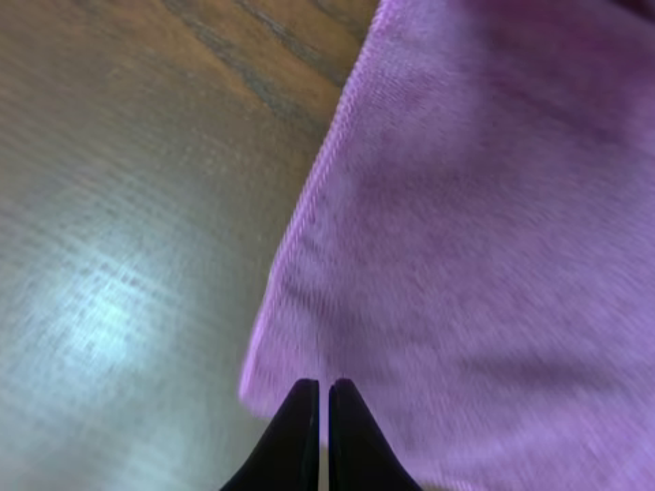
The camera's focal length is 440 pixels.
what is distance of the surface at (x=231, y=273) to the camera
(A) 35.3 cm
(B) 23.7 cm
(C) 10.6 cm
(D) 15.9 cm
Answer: (D)
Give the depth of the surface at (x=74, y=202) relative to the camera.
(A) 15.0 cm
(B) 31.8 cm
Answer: (A)
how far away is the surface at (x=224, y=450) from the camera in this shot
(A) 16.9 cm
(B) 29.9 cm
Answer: (A)
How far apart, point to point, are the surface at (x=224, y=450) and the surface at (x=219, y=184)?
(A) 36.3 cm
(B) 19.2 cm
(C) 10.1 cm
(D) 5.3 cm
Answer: (C)
